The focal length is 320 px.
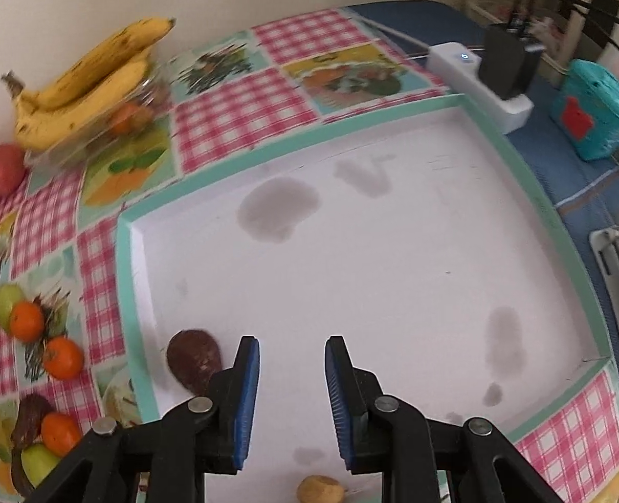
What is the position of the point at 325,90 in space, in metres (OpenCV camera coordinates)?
(0.016, -0.150, 0.265)

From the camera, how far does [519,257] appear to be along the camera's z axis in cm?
18.8

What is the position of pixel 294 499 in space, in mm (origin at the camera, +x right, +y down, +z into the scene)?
(-6, 147, 144)

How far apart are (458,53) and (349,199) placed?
0.702 feet

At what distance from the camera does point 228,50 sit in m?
0.33

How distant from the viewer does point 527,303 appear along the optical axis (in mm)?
175

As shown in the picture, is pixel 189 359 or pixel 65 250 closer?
pixel 189 359

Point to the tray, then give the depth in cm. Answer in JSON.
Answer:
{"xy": [291, 149], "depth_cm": 21.7}

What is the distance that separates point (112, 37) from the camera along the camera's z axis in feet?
0.72

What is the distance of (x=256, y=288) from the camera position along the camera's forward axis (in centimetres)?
19.8

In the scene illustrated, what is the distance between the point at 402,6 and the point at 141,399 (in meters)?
0.56

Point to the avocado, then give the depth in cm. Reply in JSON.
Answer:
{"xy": [195, 361], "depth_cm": 15.7}

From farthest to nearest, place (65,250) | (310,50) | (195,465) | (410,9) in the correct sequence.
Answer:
(410,9), (310,50), (65,250), (195,465)

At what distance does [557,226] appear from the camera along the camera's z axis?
6.61 inches

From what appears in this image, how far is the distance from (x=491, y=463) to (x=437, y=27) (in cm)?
46.9

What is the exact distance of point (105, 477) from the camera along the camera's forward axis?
0.04m

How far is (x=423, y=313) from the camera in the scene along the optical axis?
181 millimetres

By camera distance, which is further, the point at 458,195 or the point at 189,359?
the point at 458,195

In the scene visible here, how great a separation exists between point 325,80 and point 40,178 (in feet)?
1.25
